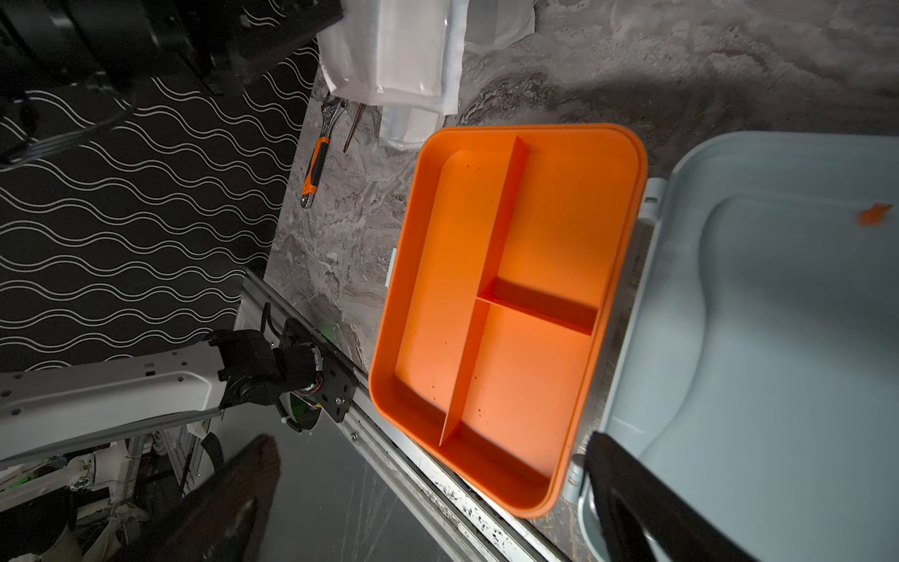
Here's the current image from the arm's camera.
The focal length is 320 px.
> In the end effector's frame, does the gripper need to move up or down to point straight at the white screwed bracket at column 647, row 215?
up
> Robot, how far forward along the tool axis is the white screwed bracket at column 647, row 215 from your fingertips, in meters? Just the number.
0.098
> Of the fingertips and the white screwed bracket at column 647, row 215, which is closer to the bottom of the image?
the fingertips
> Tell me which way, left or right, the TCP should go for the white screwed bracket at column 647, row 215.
right
